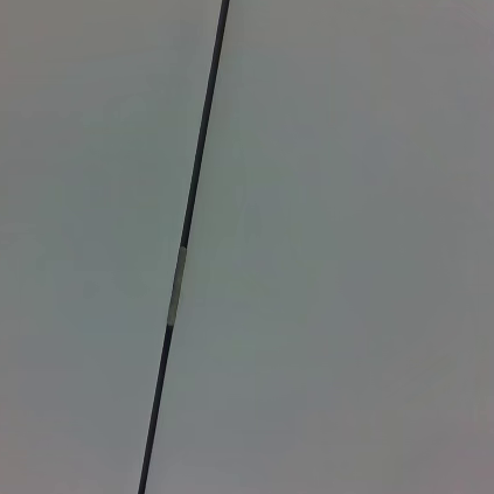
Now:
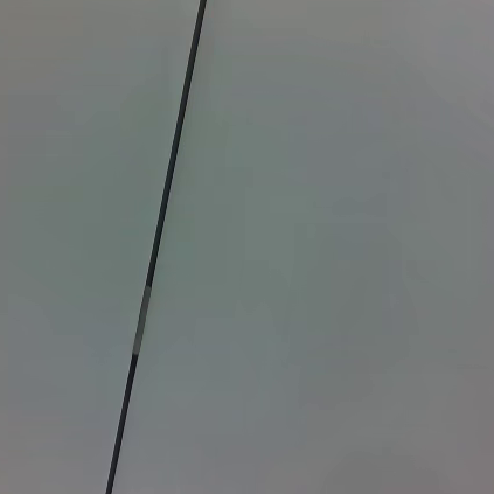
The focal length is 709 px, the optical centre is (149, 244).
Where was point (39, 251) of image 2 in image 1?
[55, 211]
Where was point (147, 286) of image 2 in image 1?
[182, 247]
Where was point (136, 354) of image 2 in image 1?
[170, 325]
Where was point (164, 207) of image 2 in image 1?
[199, 155]
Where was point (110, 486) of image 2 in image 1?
[144, 475]
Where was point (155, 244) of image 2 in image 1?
[190, 199]
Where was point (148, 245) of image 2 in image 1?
[182, 201]
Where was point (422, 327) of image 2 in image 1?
out of view
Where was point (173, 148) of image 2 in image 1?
[209, 85]
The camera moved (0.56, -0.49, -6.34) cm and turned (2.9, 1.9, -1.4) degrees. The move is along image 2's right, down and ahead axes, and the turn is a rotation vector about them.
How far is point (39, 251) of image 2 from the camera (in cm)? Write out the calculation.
Match in image 1: (55, 211)
Lens distortion: small
Without the rotation = (55, 211) rotated by (-2.9, -1.9, 1.4) degrees = (31, 244)
Disparity in x = 31 − 39 = -8 px, too small to triangulate
Depth ≈ 45.5 cm
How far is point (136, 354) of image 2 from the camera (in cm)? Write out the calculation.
Match in image 1: (170, 325)
Lens distortion: small
Without the rotation = (170, 325) rotated by (-2.9, -1.9, 1.4) degrees = (144, 362)
Disparity in x = 144 − 136 = 8 px, too small to triangulate
Depth ≈ 45.8 cm
